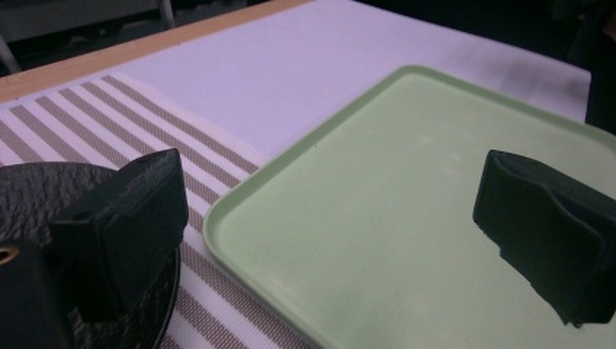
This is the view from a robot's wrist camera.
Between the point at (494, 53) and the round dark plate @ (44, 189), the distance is 63.2 cm.
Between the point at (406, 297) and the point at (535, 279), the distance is 14.3 cm.
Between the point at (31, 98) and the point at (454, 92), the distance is 49.3 cm.
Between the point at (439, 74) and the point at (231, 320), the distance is 40.0 cm.
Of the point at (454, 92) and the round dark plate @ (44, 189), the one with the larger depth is the point at (454, 92).
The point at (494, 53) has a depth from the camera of 53.3 cm.
